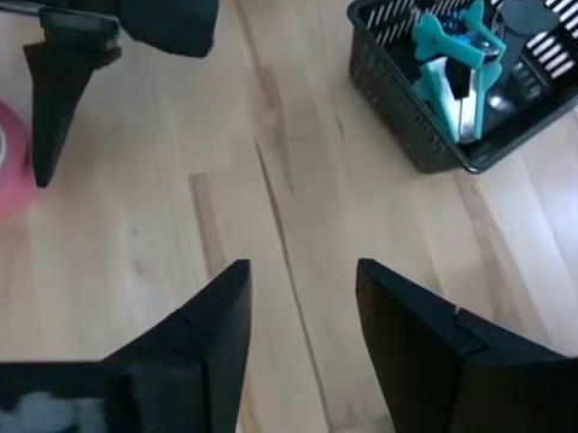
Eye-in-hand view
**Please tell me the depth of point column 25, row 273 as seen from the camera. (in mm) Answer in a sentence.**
Point column 25, row 273 appears at a camera distance of 198 mm.

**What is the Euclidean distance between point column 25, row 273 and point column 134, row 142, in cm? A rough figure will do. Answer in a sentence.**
In the real scene, point column 25, row 273 and point column 134, row 142 are separated by 9 cm, point to point.

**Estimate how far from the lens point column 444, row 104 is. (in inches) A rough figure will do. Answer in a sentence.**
From where the picture was taken, point column 444, row 104 is about 10 in away.

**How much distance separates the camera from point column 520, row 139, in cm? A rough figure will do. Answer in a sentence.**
The estimated depth of point column 520, row 139 from the camera is 21 cm.

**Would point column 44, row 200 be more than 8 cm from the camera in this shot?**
Yes.

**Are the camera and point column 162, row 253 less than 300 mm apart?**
Yes.

